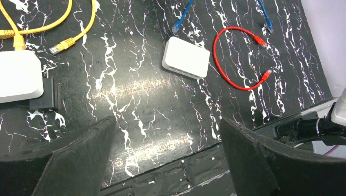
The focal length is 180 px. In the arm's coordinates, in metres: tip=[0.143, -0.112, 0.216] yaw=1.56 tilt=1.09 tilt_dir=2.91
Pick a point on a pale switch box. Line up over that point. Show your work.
Pale switch box: pixel (187, 57)
Going straight down, the gripper lands at: (127, 125)
Error right in the picture ≈ 0.118 m
Error up in the picture ≈ 0.149 m
Picture right, in the arm's axes = (cos(yaw), sin(yaw)) = (cos(1.56), sin(1.56)) = (0.011, 1.000)
Picture up, in the arm's axes = (-sin(yaw), cos(yaw)) = (-1.000, 0.011)
Move = error right × picture right + error up × picture up = 0.118 × (0.011, 1.000) + 0.149 × (-1.000, 0.011) = (-0.148, 0.120) m
Goal = tip + move = (0.143, -0.112) + (-0.148, 0.120) = (-0.005, 0.008) m
Length of the move = √((-0.148)² + 0.120²) = 0.191 m
Lined up to begin with (within 0.02 m)? 0.191 ≥ 0.02, so no
